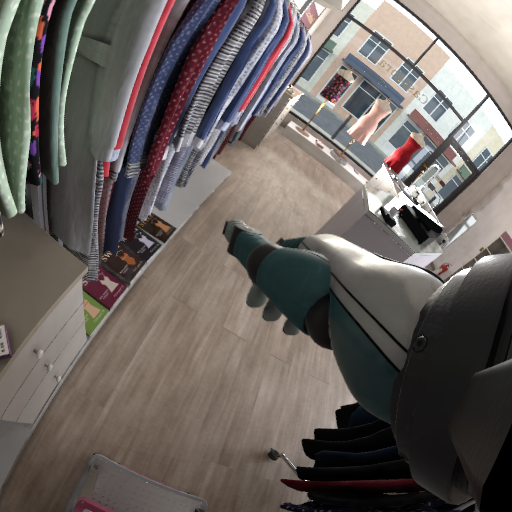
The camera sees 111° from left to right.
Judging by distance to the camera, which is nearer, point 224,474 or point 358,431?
point 358,431

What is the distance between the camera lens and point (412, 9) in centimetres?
256.7

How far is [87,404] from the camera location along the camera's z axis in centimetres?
90.7

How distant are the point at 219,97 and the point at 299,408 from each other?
1702mm

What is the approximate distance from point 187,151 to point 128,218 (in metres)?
0.40

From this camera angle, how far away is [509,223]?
3.29 metres

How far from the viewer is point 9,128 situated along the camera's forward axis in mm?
251

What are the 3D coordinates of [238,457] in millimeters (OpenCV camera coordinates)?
(-92, 1062, 1107)

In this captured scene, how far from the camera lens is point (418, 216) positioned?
1.84 meters

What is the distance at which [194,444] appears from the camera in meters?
1.05

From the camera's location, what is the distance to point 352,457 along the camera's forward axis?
624 mm

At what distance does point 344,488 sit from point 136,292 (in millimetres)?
1374

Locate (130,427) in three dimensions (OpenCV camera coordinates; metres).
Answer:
(-0.586, 0.800, 0.953)

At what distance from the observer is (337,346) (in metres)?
0.07

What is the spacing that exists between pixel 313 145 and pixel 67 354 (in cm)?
465.1

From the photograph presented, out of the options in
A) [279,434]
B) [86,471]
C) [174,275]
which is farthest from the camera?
[174,275]

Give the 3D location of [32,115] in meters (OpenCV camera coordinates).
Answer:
(-0.336, -0.211, 0.254)

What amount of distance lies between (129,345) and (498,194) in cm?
657.3

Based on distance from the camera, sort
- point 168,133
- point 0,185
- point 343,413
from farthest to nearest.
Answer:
point 343,413, point 168,133, point 0,185

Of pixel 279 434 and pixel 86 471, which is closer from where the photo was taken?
pixel 86 471

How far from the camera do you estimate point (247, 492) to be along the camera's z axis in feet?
3.24

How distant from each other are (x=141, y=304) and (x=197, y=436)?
778 millimetres

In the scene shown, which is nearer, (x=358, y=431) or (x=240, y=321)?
(x=358, y=431)
